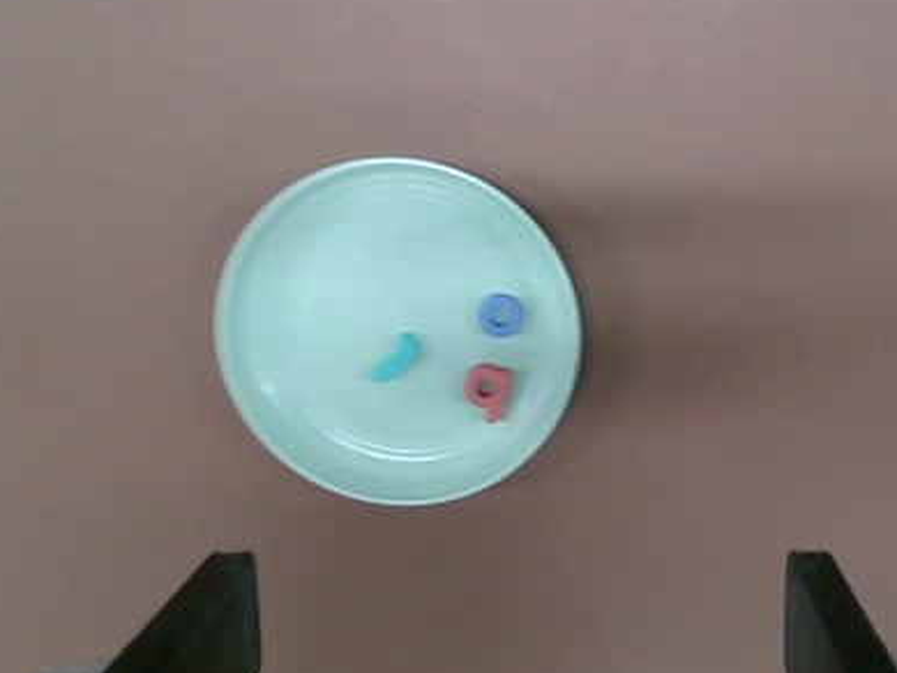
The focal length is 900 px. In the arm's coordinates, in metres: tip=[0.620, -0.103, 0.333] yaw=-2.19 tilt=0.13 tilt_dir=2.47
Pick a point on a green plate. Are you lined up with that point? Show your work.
Green plate: at (377, 252)
Spot straight below the gripper: (566, 209)
Gap right in the image ≈ -0.105 m
Gap up in the image ≈ -0.021 m
Image right, in the arm's axes = (cos(yaw), sin(yaw)) = (cos(-2.19), sin(-2.19)) = (-0.580, -0.814)
Image up, in the arm's axes = (-sin(yaw), cos(yaw)) = (0.814, -0.580)
Move = gap right * image right + gap up * image up = -0.105 * (-0.580, -0.814) + (-0.021) * (0.814, -0.580) = (0.044, 0.098) m
Target = tip + move = (0.620, -0.103) + (0.044, 0.098) = (0.664, -0.005) m
Length of the move = sqrt(0.044^2 + 0.098^2) = 0.107 m
Lined up (within 0.02 m)? 0.107 >= 0.02, so no
